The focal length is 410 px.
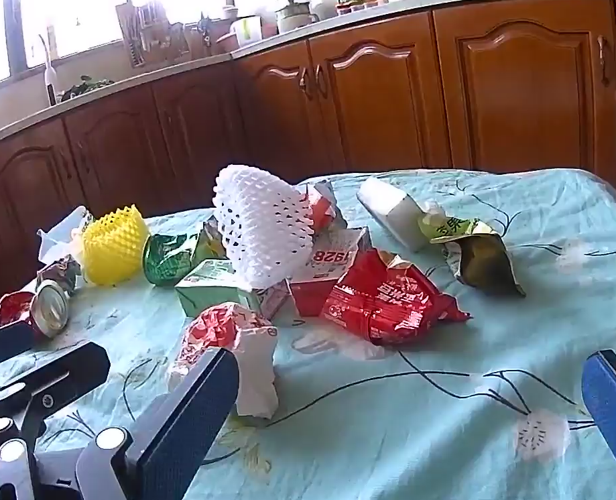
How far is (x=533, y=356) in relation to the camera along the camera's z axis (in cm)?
19.6

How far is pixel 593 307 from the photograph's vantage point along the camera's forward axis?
217 millimetres

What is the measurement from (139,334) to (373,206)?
242 mm

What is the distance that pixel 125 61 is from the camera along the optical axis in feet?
5.316

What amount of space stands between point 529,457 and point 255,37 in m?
1.908

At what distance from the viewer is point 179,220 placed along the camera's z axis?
0.626m

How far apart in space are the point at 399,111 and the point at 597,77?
0.559 metres

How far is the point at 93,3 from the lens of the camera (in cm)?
161.5

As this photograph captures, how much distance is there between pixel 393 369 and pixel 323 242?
152mm

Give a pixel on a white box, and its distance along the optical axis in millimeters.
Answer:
[391, 208], 334 millimeters

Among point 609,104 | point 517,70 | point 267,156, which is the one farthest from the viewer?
point 267,156

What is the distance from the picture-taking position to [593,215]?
31.8cm

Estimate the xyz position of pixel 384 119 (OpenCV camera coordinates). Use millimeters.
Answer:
(214, -381, 1150)

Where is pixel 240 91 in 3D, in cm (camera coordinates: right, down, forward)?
(-29.7, -62.8, 158.0)

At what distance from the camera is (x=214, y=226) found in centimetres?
42.3

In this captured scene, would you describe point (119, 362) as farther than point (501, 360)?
Yes

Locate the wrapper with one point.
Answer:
[235, 349]

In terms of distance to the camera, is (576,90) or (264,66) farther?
(264,66)

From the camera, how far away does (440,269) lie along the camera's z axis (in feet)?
1.032
